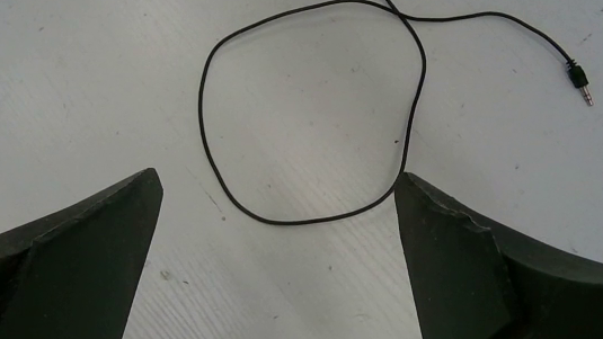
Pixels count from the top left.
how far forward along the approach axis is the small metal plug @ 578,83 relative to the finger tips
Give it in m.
About 0.137 m along the axis.
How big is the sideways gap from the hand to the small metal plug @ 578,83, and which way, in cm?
Around 20.0 cm right.
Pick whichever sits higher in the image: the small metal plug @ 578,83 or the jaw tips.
The small metal plug @ 578,83 is higher in the image.
